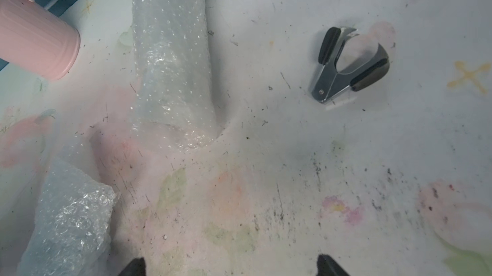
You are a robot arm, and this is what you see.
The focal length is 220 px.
Quick one: gripper-relative move to the bubble wrap located at (174, 106), all three components?
Answer: In the end effector's own frame, reaching the bubble wrap located at (174, 106) takes a move of 4.3 centimetres to the left, 2.6 centimetres up and 11.4 centimetres forward.
How much more forward travel do the fingers need to be level with the pink cup located at (7, 25)?
Answer: The forward offset of the pink cup located at (7, 25) from the gripper's fingertips along the gripper's pointing direction is 25.1 centimetres.
If the gripper were to line up with the pink cup located at (7, 25), would it shift left or right?
Answer: To grasp the pink cup located at (7, 25), the jaws have to slide left.
